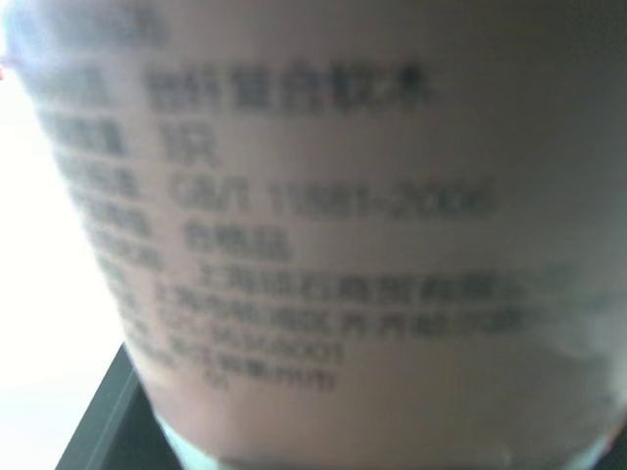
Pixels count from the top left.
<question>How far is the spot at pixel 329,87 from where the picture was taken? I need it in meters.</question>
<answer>0.038 m.</answer>
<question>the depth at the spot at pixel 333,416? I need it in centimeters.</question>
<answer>5.6 cm.</answer>
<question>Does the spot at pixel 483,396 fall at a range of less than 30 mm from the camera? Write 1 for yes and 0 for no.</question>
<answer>0</answer>
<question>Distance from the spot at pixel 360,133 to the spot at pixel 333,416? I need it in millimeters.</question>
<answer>40 mm.</answer>
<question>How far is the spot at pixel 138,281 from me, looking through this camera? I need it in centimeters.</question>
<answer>5.5 cm.</answer>
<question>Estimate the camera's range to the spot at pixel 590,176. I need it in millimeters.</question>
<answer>40 mm.</answer>
